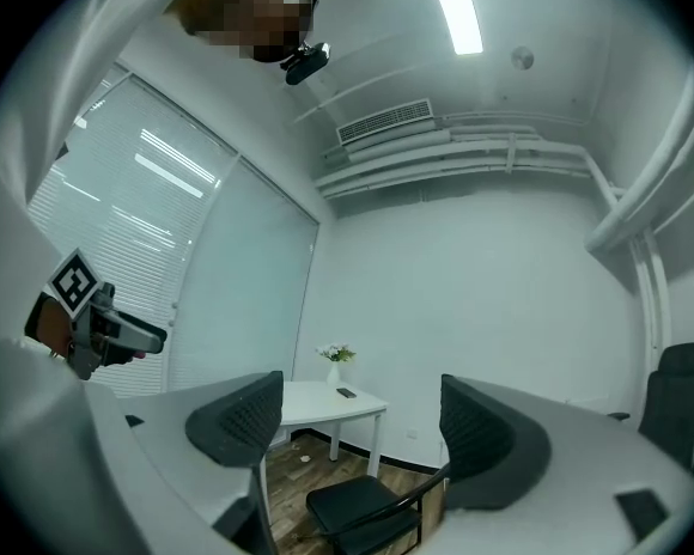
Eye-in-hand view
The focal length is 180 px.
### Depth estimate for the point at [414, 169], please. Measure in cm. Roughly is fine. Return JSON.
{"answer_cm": 161}

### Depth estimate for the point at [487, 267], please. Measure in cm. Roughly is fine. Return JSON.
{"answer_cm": 133}

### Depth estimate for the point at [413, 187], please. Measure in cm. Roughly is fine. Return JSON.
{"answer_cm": 201}

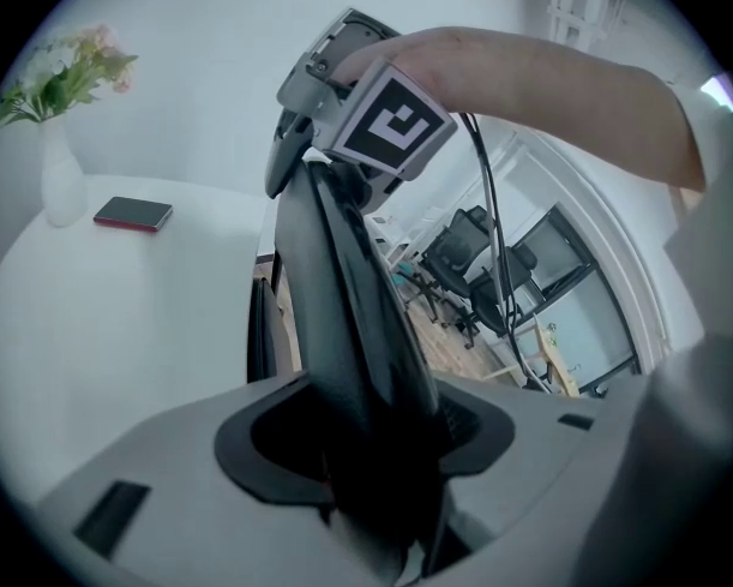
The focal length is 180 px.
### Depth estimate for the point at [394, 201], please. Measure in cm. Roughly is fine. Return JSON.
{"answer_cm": 164}

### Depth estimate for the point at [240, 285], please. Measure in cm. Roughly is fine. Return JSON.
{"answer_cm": 24}

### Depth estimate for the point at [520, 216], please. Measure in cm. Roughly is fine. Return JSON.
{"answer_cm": 161}

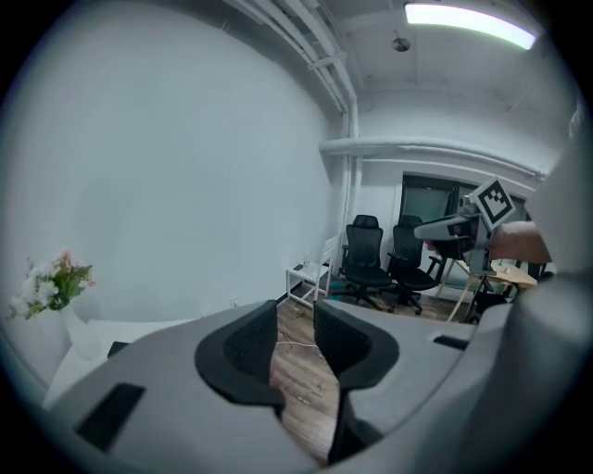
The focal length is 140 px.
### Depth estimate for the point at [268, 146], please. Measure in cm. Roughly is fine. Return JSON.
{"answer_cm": 111}

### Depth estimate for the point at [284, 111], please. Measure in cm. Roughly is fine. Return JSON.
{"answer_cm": 116}

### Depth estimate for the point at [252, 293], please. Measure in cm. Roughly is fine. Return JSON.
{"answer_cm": 125}

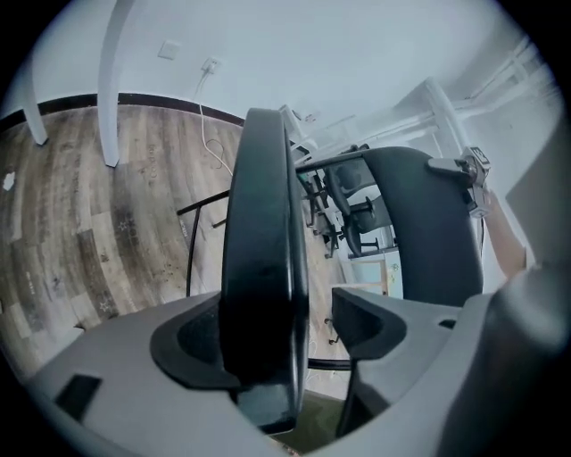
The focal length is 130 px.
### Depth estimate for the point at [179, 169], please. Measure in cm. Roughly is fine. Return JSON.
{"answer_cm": 59}

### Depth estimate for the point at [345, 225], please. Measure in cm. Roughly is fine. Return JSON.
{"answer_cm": 147}

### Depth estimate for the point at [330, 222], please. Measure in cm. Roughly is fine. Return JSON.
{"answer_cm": 205}

